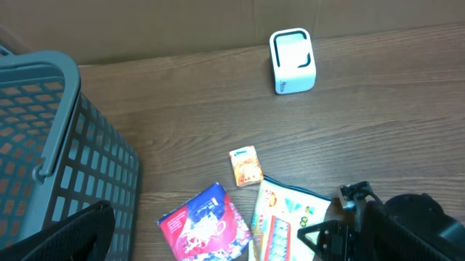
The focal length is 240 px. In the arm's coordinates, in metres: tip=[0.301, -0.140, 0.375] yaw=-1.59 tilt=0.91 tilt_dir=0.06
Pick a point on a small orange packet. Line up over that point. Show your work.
Small orange packet: pixel (244, 159)
Going straight down, the gripper lands at: (250, 237)
Offset right in the picture ≈ -0.010 m
Offset up in the picture ≈ 0.145 m
Picture right, in the arm's axes = (cos(yaw), sin(yaw)) = (cos(-1.59), sin(-1.59)) = (-0.019, -1.000)
Picture up, in the arm's axes = (-sin(yaw), cos(yaw)) = (1.000, -0.019)
Move = offset right · picture right + offset up · picture up = -0.010 · (-0.019, -1.000) + 0.145 · (1.000, -0.019) = (0.145, 0.007) m
Target = tip + move = (0.301, -0.140) + (0.145, 0.007) = (0.446, -0.133) m
Distance to move = √(0.145² + 0.007²) = 0.145 m
Lined up before the move (within 0.02 m)? 0.145 ≥ 0.02, so no
